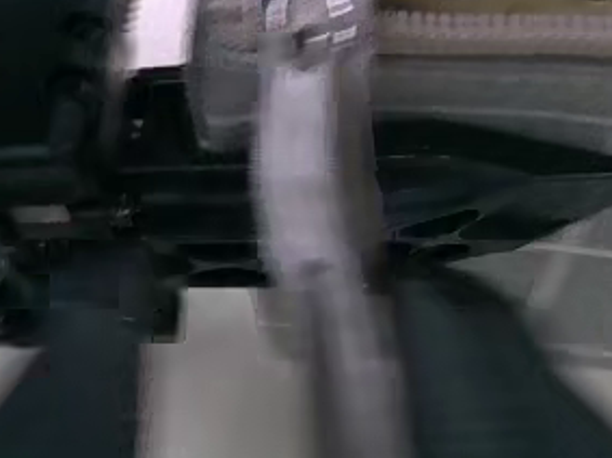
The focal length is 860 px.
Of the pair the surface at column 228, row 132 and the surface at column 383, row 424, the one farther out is the surface at column 228, row 132.
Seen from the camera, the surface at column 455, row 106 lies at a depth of eleven centimetres.
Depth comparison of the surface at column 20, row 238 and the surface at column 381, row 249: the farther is the surface at column 20, row 238.
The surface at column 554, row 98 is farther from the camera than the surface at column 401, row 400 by three centimetres.
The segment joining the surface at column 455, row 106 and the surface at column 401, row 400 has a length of four centimetres.
